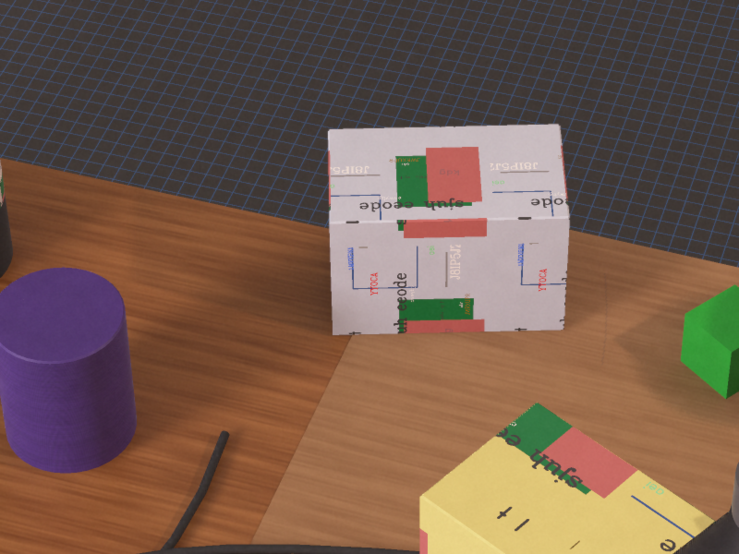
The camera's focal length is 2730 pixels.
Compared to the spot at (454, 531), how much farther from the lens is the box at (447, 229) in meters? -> ~0.23m
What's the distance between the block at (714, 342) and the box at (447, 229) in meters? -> ~0.13m
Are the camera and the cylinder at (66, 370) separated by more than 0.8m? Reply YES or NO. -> YES
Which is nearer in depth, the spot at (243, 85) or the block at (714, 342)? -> the block at (714, 342)
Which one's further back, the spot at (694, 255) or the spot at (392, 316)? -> the spot at (694, 255)
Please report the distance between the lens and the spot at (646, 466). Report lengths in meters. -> ~1.25m
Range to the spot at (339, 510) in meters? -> ~1.24m
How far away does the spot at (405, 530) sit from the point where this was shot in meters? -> ~1.23m
